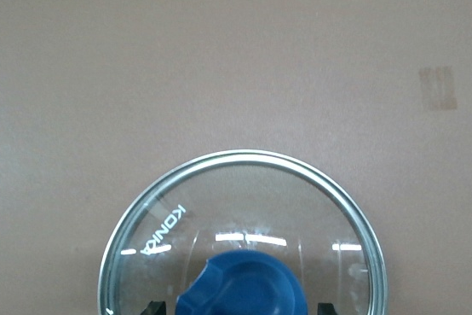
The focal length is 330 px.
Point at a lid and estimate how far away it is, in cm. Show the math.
Location: (258, 201)
Edges: (100, 270), (384, 270)
Size in the image = 384 - 100 = 284 px
Real size ≈ 17.2 cm
Distance from the camera = focal length · real size / size in the image = 330 · 17.2 / 284 = 20.0 cm
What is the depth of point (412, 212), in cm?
20.8
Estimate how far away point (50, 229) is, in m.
0.204
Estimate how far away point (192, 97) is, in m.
0.212
